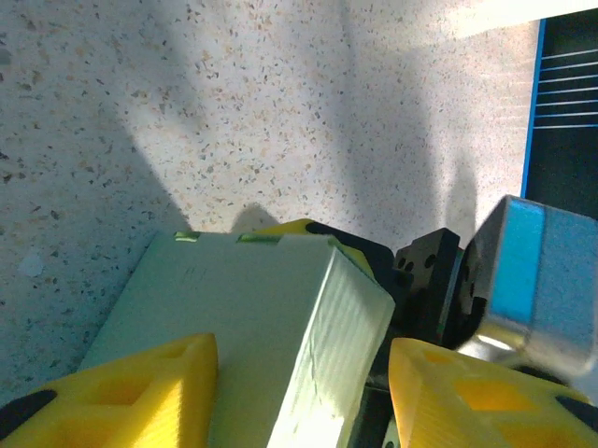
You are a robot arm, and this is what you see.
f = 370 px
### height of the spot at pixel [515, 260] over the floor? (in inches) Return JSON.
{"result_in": 5}

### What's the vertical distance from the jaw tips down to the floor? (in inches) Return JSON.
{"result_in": 4}

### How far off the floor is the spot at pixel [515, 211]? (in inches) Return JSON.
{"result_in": 5}

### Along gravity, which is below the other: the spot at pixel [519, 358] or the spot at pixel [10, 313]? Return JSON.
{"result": "spot at pixel [10, 313]"}

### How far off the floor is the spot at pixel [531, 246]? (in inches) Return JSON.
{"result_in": 5}

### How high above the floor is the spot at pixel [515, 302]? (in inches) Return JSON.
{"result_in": 5}

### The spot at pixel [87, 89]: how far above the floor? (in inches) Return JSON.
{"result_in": 0}

